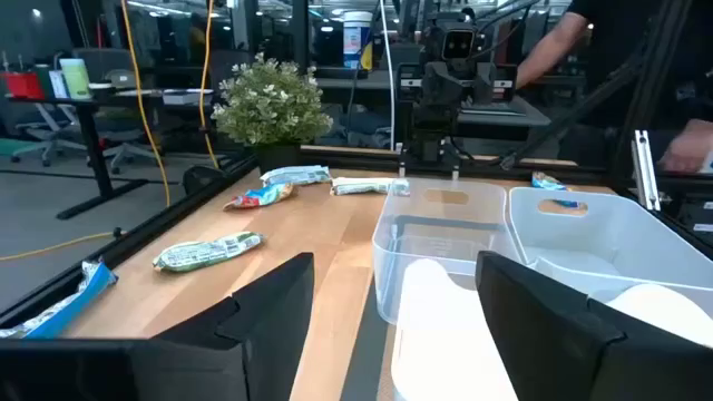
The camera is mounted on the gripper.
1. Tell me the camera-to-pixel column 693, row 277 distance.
30 cm or so.
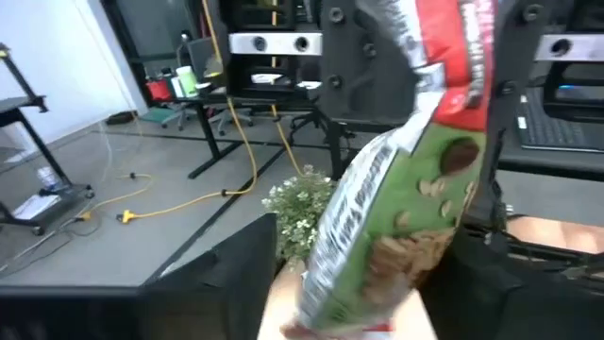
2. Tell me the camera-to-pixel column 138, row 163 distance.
362 cm or so.
